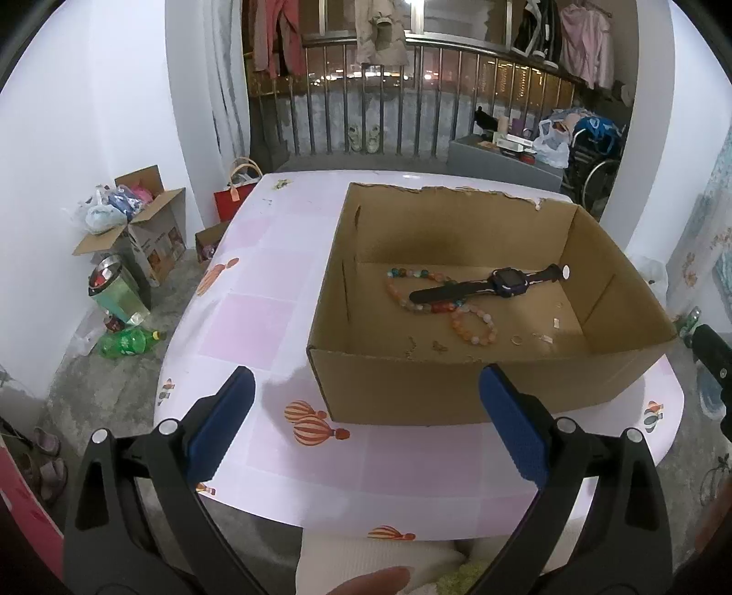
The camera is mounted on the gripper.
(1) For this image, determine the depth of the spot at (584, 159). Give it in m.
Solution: 1.196m
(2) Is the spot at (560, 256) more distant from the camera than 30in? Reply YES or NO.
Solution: NO
